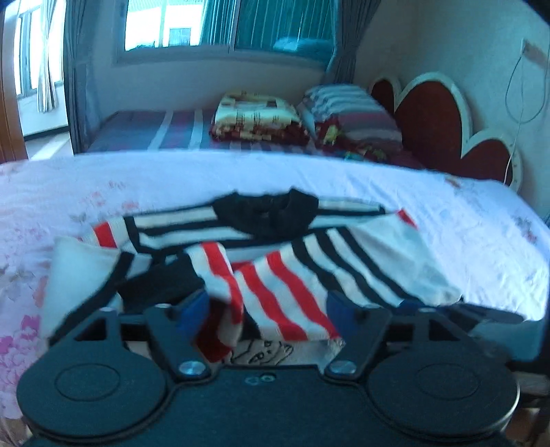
**Question:** Is the striped pillow at [350, 113] nearer the camera than the small knit sweater at [309, 248] is?
**Answer:** nope

**Question:** Work out which of the red heart-shaped headboard at [443, 120] and the black collar at [264, 214] is closer to the camera.
**Answer:** the black collar

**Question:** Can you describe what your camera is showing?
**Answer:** A striped sweater lies on a bed with a floral sheet, with black gripper parts in the foreground and folded bedding by a curtained window behind.

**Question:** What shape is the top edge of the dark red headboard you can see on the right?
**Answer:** It has rounded, heart-like curves.

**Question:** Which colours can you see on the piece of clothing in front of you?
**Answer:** Black, white and red

**Question:** Work out how far the pale floral sheet at [463, 220] is from the camera's viewpoint. Measure in mm.
**Answer:** approx. 451 mm

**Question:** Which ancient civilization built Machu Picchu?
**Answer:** The Inca civilization built Machu Picchu.

